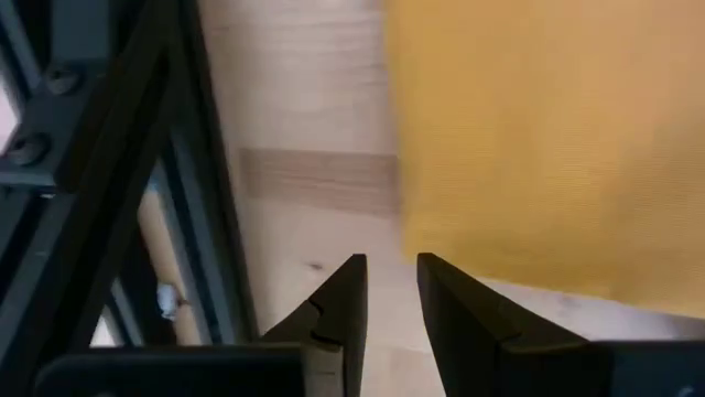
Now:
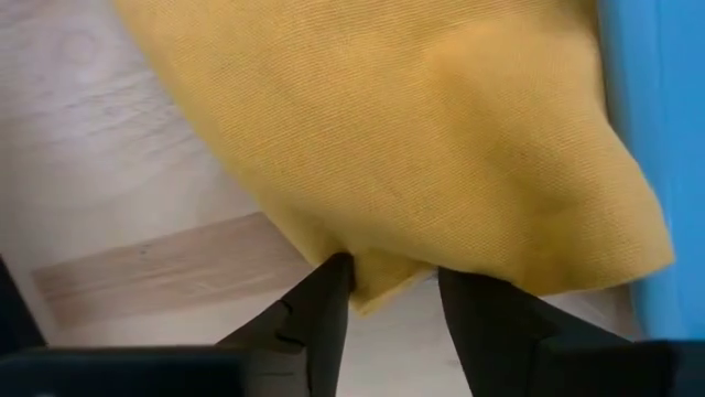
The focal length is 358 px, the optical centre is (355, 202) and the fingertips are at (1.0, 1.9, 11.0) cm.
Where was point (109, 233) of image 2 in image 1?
[305, 138]
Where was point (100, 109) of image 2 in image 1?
[333, 34]
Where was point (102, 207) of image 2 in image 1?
[309, 116]
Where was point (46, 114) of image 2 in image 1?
[292, 27]
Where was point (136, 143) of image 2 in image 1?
[350, 72]
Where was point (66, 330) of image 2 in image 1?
[252, 198]
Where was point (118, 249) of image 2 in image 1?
[305, 152]
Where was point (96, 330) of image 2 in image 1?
[272, 206]
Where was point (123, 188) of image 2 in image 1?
[329, 105]
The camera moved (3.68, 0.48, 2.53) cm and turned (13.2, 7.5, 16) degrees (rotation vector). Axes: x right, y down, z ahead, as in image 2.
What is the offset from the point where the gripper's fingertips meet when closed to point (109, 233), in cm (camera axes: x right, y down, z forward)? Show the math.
Match in image 1: (305, 138)
Lens distortion: small
With the camera's turn undone = (305, 138) rotated by (-13.2, -7.5, -16) degrees = (253, 243)
Disparity in x = 253 − 109 = 144 px
Pixels from centre = 253 − 355 = -102 px
Depth = (focal length × move right − pixels from centre × move ahead) ÷ disparity = (358 × 3.68 − (-102) × 2.53) ÷ 144 = (1317.44 − (-258.06)) ÷ 144 = 1575.5 ÷ 144 = 10.9 cm
Right of the camera = (x − centre x) × depth ÷ focal length = (109 − 355) × 10.9 ÷ 358 = -7.5 cm
Down from the camera = (y − centre y) × depth ÷ focal length = (233 − 202) × 10.9 ÷ 358 = 0.9 cm
From the fingertips = (right, down, depth) − fingertips = (-7.5, 0.9, 10.9) − (1.0, 1.9, 11.0) = (-8.5, -1.0, -0.1) cm
Between the fingers? no
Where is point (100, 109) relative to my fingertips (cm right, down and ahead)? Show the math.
Match in image 1: (333, 34)
Lens distortion: small
With the camera's turn undone = (333, 34) rotated by (-13.2, -7.5, -16) degrees = (257, 141)
Disparity in x = 257 − 100 = 157 px
Pixels from centre = 257 − 355 = -98 px
Depth = (focal length × move right − pixels from centre × move ahead) ÷ disparity = (358 × 3.68 − (-98) × 2.53) ÷ 157 = (1317.44 − (-247.94)) ÷ 157 = 1565.38 ÷ 157 = 10.0 cm
Right of the camera = (x − centre x) × depth ÷ focal length = (100 − 355) × 10.0 ÷ 358 = -7.1 cm
Down from the camera = (y − centre y) × depth ÷ focal length = (109 − 202) × 10.0 ÷ 358 = -2.6 cm
From the fingertips = (right, down, depth) − fingertips = (-7.1, -2.6, 10.0) − (1.0, 1.9, 11.0) = (-8.1, -4.5, -1.0) cm
Between the fingers? no
